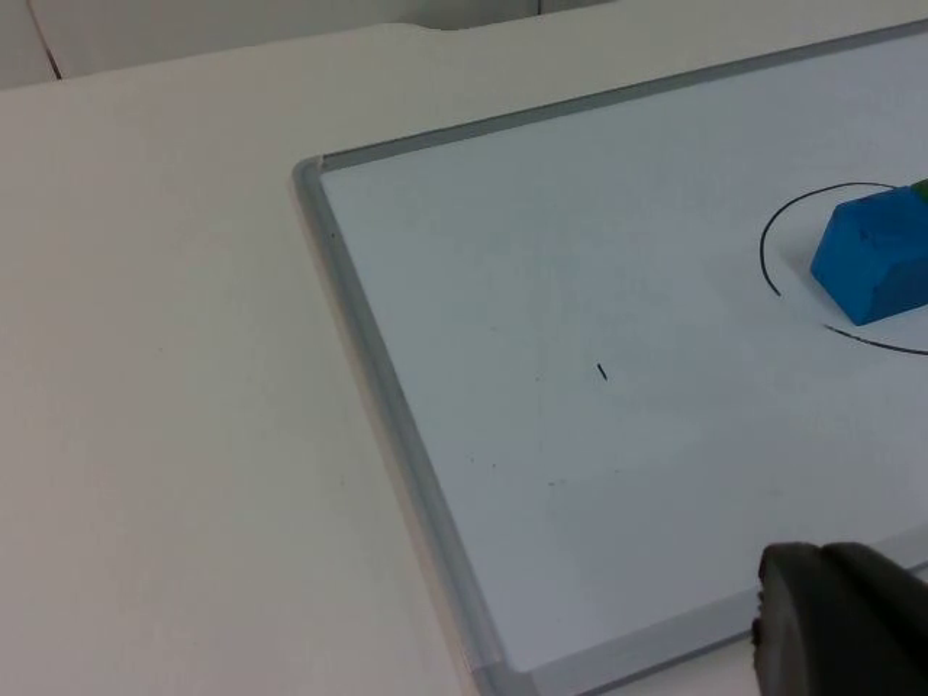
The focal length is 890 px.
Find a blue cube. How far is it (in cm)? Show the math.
Pixel: (872, 257)
Opposite edges: (860, 199), (892, 315)
Span in the image = √((892 - 860)² + (315 - 199)²) = 120 px
True span ≈ 6.7 cm
Depth = focal length × true span / span in the image = 890 × 6.7 / 120 = 49.7 cm
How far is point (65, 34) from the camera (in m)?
0.663
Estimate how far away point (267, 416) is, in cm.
46.9
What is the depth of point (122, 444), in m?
0.458
